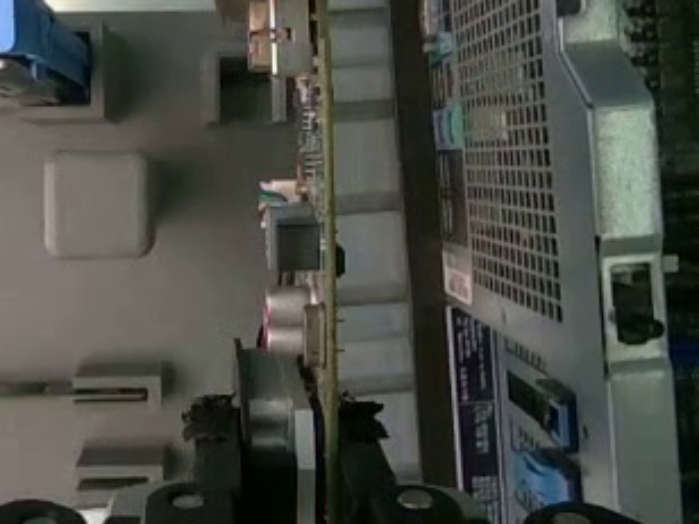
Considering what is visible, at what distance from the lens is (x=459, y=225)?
0.353 m

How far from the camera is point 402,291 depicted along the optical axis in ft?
1.295

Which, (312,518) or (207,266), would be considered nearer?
(312,518)

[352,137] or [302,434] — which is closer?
[302,434]

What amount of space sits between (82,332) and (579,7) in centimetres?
24.0

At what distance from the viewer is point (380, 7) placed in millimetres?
380

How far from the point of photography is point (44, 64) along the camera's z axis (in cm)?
24.1

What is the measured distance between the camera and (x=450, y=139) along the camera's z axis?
35.1 cm

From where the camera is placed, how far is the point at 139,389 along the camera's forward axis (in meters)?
0.358

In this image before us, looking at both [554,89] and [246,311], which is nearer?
[554,89]

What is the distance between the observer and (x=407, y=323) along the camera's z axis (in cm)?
39.5

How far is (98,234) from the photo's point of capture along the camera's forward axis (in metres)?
0.233

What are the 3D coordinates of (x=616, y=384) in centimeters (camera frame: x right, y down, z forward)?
(6.5, 2.9, 23.3)

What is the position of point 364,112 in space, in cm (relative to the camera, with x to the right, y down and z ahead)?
(0.6, -6.5, 38.5)

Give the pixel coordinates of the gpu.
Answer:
(318, 273)

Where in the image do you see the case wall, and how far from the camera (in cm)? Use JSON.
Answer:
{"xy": [520, 71], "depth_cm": 26.7}

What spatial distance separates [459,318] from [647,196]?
16.2 cm

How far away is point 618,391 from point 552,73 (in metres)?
0.083

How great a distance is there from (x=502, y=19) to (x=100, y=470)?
23.1 cm
